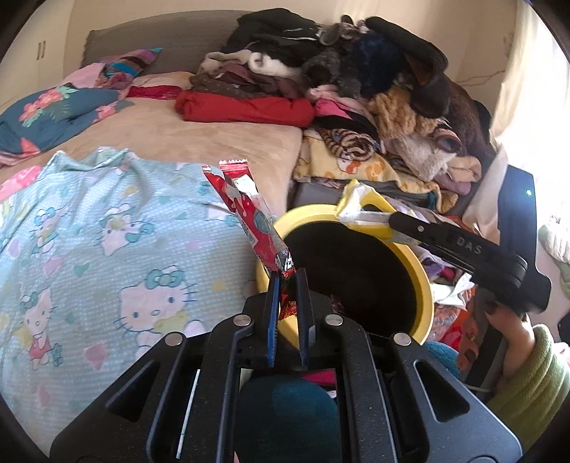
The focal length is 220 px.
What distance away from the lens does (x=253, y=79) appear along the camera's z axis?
0.752 m

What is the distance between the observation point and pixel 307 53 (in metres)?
0.670

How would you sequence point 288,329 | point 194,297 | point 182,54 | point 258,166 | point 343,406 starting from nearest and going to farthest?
point 343,406
point 288,329
point 194,297
point 258,166
point 182,54

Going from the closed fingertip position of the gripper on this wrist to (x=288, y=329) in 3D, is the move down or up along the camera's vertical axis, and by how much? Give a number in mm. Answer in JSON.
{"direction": "down", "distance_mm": 67}

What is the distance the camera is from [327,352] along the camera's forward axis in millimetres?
64

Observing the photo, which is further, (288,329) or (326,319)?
(288,329)

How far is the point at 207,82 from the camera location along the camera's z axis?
65.1 cm

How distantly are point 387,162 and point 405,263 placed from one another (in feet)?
2.037

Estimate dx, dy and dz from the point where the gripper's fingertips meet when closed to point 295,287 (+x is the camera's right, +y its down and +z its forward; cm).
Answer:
(0.6, -0.4, -2.3)

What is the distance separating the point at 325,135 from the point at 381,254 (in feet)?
2.000

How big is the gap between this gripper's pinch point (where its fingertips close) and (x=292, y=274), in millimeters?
15

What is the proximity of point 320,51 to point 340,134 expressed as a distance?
0.381m

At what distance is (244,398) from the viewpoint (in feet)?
0.560

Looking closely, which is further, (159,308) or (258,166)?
(258,166)

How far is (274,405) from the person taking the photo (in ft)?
0.488

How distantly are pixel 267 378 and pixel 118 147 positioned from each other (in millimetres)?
644

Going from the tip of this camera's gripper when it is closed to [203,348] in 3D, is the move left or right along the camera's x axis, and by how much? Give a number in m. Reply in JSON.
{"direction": "left", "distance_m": 0.029}

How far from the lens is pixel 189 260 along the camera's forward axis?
0.254m

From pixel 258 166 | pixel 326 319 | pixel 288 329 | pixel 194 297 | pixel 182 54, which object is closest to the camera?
pixel 326 319

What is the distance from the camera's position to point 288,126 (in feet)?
2.573

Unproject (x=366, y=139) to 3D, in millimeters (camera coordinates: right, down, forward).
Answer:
(314, -335, 752)

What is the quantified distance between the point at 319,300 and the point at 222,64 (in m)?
0.952

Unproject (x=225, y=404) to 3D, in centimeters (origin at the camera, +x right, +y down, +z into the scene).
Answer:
(-1.5, 4.4, 3.9)

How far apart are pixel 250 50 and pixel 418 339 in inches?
43.34

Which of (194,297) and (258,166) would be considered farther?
(258,166)

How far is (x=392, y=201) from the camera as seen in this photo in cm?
71.7

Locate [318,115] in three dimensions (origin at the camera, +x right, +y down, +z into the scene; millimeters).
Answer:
(138, -455, 815)
